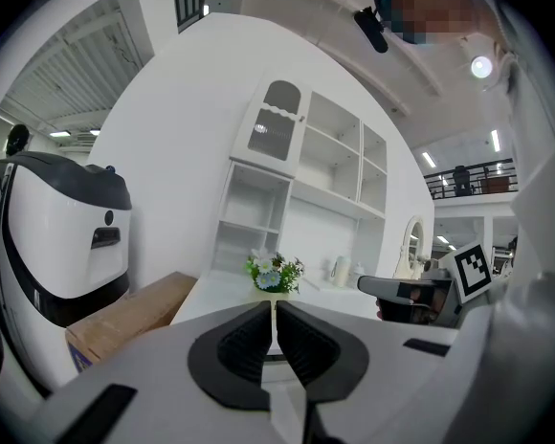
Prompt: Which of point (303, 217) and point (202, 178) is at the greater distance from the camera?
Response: Point (303, 217)

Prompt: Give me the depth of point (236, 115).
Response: 32 inches

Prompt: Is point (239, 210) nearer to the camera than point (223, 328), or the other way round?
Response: Point (223, 328)

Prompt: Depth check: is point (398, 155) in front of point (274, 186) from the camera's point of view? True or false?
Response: False

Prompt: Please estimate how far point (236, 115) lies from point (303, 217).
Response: 32 inches

